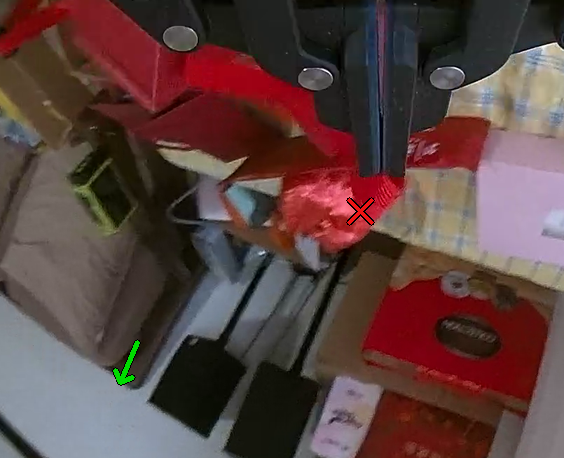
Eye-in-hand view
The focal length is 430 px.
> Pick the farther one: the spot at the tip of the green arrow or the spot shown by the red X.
the spot at the tip of the green arrow
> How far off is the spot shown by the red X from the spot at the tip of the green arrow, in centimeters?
115.3 cm
